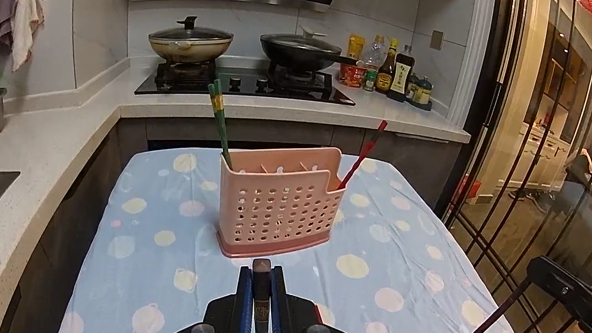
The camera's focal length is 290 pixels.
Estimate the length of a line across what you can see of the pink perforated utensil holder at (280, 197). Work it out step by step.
Physical span ≈ 16.0 cm
Opposite edges: (278, 149), (282, 252)
Span in the image = √((282 − 278)² + (252 − 149)²) = 103 px
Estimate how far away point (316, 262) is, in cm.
44.7
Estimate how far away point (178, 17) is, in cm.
112.2
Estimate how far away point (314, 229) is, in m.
0.461
